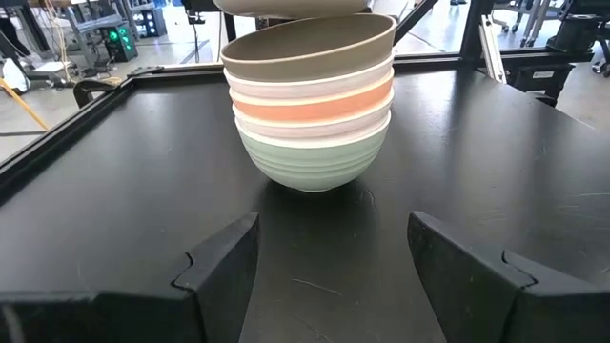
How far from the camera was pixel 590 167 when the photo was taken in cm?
33.4

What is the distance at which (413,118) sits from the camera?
46.1 cm

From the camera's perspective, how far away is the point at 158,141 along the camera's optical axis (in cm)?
42.8

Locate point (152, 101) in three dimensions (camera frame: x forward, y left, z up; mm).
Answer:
(564, 285, 134)

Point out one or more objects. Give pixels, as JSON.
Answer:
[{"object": "olive-grey bowl", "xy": [306, 57]}]

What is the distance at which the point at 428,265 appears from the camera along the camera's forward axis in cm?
9.1

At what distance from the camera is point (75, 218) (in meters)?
0.298

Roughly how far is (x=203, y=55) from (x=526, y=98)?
3.359m

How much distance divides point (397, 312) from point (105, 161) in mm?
381

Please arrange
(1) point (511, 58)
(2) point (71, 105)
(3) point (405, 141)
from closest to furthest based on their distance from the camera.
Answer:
1. (3) point (405, 141)
2. (1) point (511, 58)
3. (2) point (71, 105)

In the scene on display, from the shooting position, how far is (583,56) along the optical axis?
665mm

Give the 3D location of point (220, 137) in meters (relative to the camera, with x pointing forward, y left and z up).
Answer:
(0.434, 0.122, 0.052)

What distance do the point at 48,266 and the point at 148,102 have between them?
1.250 feet

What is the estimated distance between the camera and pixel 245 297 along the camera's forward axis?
8.8 cm

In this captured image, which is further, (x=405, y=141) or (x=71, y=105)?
(x=71, y=105)

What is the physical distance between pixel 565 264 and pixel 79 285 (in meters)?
0.369

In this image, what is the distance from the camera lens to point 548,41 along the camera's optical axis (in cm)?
70.2

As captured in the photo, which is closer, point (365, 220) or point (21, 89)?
point (365, 220)
